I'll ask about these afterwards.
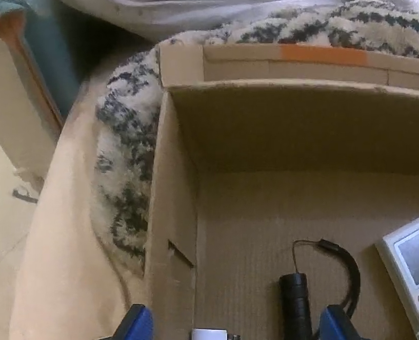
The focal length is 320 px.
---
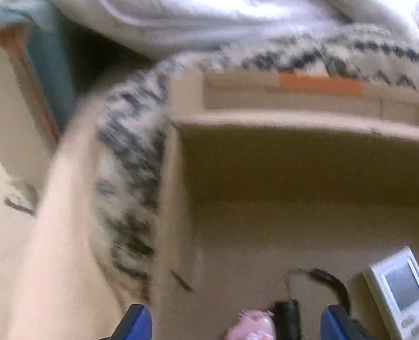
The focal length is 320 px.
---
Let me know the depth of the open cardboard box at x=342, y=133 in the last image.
18 cm
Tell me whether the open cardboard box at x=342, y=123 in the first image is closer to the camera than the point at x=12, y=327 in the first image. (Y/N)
Y
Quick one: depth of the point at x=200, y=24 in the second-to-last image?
48 cm
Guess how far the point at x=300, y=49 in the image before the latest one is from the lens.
33 cm
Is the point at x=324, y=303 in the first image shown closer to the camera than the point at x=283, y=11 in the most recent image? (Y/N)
Y
